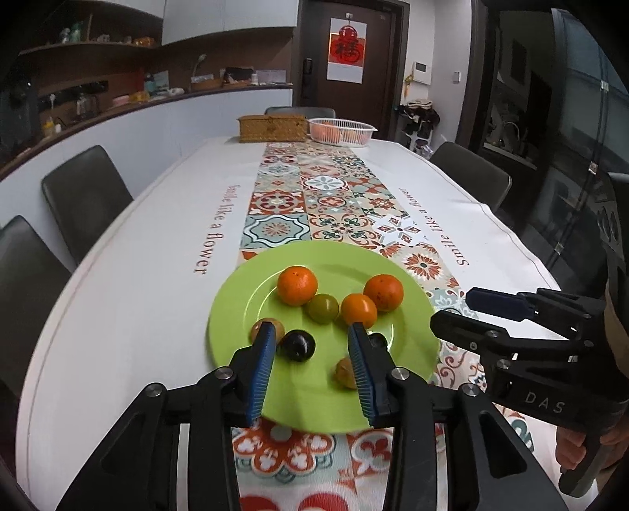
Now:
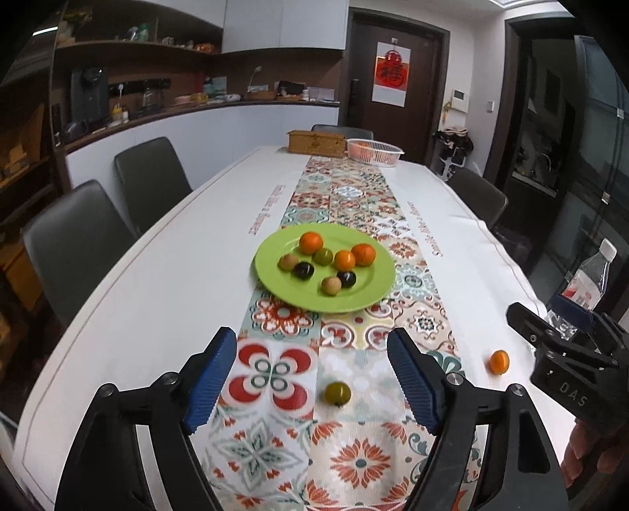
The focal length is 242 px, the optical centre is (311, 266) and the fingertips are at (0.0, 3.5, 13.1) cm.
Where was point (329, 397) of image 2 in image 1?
out of view
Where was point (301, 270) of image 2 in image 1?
[295, 350]
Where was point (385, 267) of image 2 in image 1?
[419, 309]
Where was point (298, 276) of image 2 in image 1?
[289, 358]
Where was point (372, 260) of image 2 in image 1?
[400, 302]
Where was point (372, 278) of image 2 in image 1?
[406, 335]
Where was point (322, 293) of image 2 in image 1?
[338, 385]
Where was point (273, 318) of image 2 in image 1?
[266, 447]
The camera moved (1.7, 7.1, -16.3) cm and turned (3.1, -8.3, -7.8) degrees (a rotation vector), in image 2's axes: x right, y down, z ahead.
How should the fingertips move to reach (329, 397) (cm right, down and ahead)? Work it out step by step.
Same point in image 1: out of view, so can't triangulate
Depth by eye: about 20.7 cm
Right of the camera: about 1.7 cm
Down from the camera: about 12.4 cm
Offset = (right, down, depth) - fingertips = (1.7, 12.4, 20.7) - (0.0, 3.5, 13.1) = (1.7, 8.9, 7.6) cm
Would closing now pinch that exact spot? no
